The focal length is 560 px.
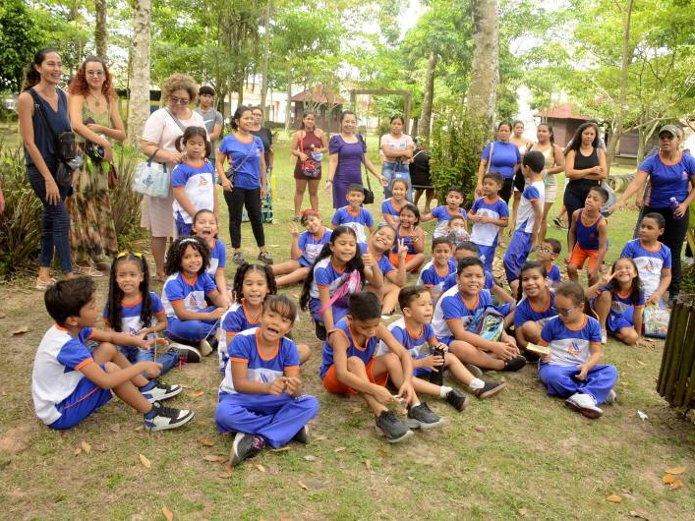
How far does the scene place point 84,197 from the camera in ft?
18.0

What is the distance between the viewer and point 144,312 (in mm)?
3754

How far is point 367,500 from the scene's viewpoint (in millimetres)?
2700

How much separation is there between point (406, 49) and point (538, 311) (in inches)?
930

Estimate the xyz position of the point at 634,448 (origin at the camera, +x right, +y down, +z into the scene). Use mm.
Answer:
(1713, 1123, 3316)

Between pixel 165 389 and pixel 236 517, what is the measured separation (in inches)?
48.7

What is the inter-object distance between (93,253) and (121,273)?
2333mm

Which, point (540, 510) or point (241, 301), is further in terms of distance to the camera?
point (241, 301)

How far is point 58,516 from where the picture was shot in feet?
8.13

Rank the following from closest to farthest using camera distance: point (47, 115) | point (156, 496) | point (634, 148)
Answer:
point (156, 496)
point (47, 115)
point (634, 148)

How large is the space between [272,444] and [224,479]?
336mm

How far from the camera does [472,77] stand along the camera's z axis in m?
9.71

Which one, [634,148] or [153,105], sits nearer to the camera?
[153,105]

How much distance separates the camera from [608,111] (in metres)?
20.7

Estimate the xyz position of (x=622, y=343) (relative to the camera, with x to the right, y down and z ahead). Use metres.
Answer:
(2.44, 0.74, 4.93)

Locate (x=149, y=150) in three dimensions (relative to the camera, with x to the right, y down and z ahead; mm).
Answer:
(-1762, -979, 5063)

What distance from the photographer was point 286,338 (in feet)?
10.5

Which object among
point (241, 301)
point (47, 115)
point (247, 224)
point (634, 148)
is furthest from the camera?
point (634, 148)

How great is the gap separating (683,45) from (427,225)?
1210 cm

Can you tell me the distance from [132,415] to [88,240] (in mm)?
2834

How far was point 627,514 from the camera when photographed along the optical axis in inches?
107

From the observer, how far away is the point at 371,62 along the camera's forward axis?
25856 mm

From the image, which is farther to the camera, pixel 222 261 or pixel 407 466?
pixel 222 261
